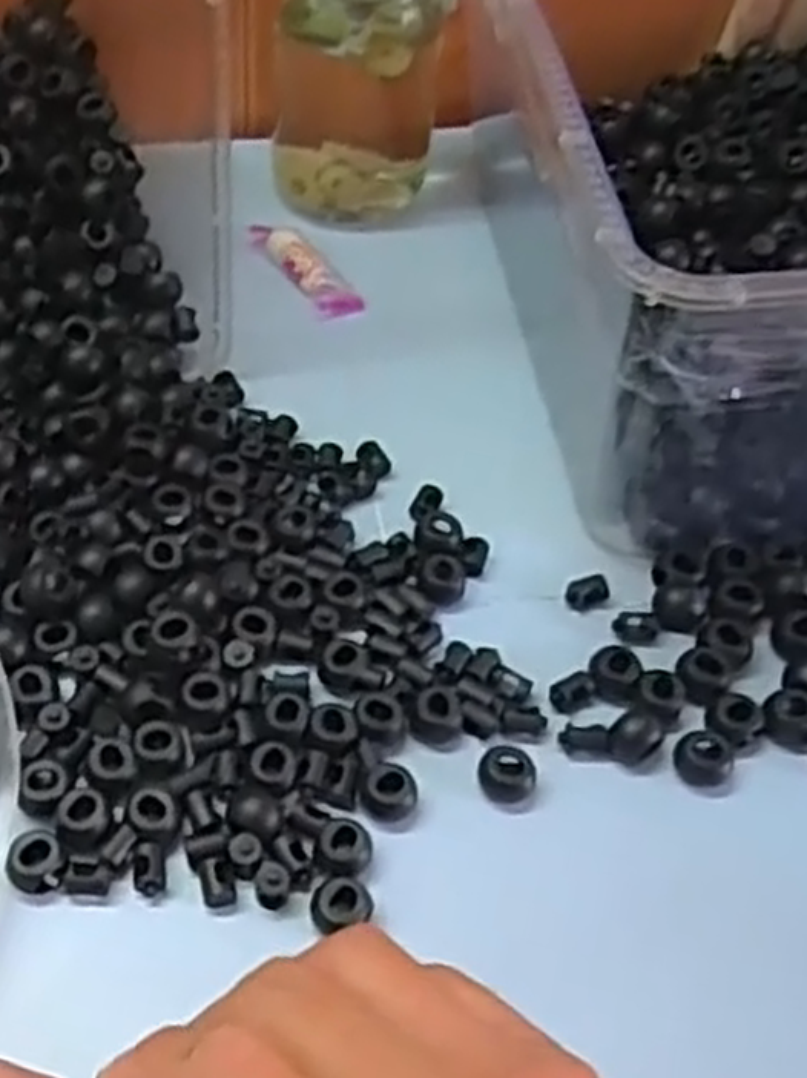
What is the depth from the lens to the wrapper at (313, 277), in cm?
53.2
